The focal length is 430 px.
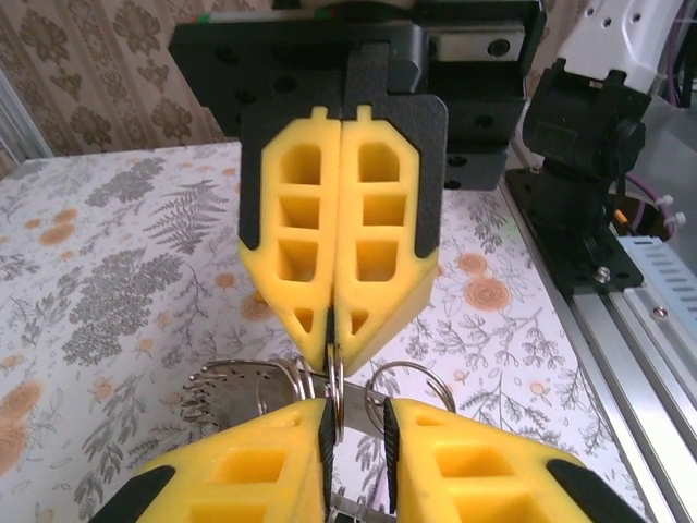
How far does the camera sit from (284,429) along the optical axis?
0.075 metres

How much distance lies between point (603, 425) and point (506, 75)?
255 mm

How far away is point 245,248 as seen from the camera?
0.107 m

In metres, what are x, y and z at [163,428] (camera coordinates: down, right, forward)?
(0.121, -0.137, 0.305)

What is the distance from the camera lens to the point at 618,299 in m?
0.358

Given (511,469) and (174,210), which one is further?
(174,210)

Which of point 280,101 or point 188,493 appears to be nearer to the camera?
point 188,493

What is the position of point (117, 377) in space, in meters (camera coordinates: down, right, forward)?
(0.094, -0.192, 0.343)

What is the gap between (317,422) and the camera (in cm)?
7.7

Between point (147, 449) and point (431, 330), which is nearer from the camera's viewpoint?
point (147, 449)

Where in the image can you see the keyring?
[335, 388]

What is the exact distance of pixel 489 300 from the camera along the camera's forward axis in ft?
1.213

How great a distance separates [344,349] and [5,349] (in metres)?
0.417

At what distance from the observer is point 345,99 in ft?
0.343

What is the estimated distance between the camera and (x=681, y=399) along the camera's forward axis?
0.288 m

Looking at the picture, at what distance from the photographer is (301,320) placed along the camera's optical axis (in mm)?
107

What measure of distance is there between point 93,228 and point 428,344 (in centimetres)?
42.6

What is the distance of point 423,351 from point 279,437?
0.275 meters
